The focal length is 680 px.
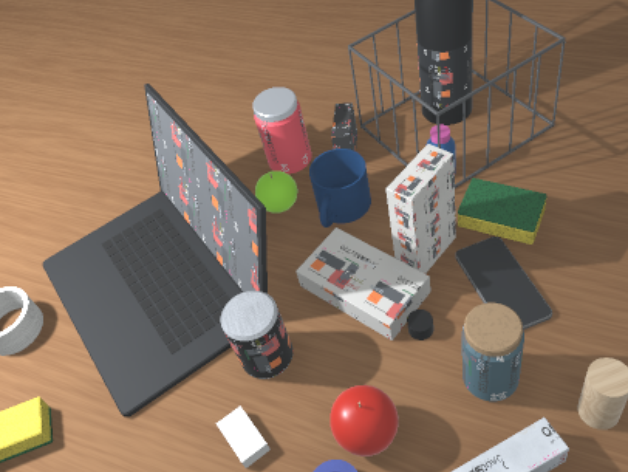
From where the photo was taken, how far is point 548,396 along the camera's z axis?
2.749 feet

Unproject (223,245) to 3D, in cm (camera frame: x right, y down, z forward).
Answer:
(-13.2, 1.3, 98.7)

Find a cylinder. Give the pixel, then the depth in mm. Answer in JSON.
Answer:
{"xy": [605, 393], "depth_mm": 739}

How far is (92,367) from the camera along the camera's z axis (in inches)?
38.52

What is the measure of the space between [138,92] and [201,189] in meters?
0.500

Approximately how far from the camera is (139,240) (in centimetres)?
109.9

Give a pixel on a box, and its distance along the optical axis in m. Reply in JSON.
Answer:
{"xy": [344, 127], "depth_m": 1.097}

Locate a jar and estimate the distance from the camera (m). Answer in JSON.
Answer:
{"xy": [492, 352], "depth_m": 0.751}

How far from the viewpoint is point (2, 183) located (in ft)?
4.160

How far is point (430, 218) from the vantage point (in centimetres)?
90.8

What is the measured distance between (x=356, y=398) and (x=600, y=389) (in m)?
0.270

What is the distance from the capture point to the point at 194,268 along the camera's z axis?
104.3cm

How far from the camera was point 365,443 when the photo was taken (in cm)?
78.3

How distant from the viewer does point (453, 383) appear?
2.854 feet

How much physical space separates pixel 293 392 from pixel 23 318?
418mm

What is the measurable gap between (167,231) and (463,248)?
0.470m

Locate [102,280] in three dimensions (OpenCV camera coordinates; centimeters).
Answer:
(-33.0, 7.0, 106.1)
